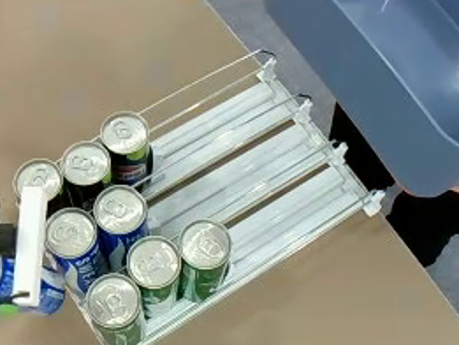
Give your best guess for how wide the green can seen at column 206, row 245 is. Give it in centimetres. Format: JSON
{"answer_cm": 4.3}
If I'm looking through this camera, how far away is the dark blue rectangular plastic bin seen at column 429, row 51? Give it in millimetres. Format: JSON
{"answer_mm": 608}
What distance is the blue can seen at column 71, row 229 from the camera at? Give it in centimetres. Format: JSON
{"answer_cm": 59.5}
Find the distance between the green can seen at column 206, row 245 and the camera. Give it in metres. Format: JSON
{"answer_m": 0.604}
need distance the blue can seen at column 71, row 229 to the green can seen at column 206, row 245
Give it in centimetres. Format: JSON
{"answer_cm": 13.1}
